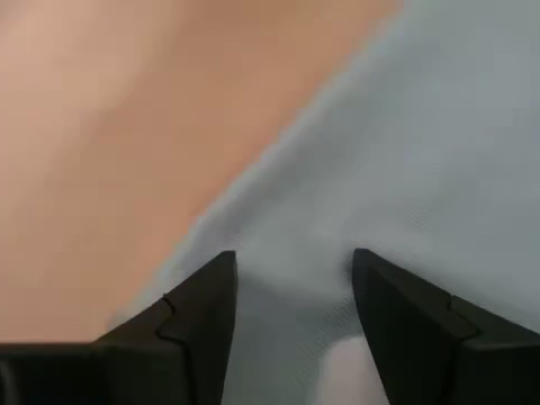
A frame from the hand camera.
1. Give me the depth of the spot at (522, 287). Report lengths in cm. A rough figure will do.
about 10cm
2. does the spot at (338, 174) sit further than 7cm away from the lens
yep
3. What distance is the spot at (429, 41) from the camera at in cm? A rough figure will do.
about 12cm
